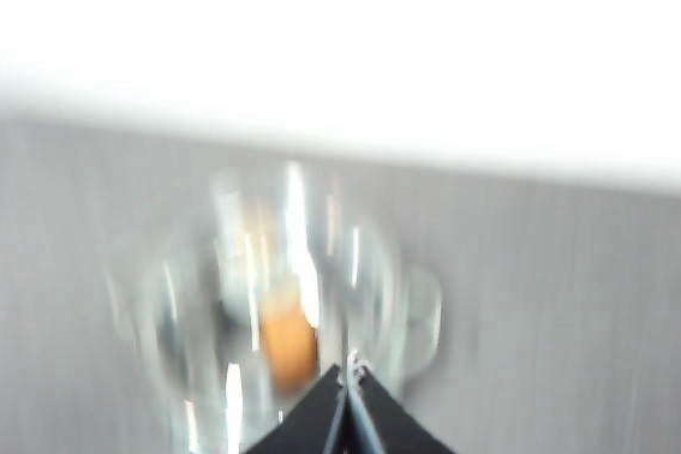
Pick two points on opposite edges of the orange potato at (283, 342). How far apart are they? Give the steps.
Real size ≈ 5.0 cm
Edge pixels: (263, 348), (315, 335)
Apparent size = sqrt((315 - 263)^2 + (348 - 335)^2) = 54 px
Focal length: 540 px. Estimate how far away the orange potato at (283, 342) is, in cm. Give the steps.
Distance from the camera = focal length * real size / apparent size = 540 * 5.0 / 54 = 50.0 cm
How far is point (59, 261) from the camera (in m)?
0.694
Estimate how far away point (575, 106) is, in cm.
72.7
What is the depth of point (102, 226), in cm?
73.3
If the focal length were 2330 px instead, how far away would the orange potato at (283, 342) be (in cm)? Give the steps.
Distance from the camera = focal length * real size / apparent size = 2330 * 5.0 / 54 = 215.7 cm
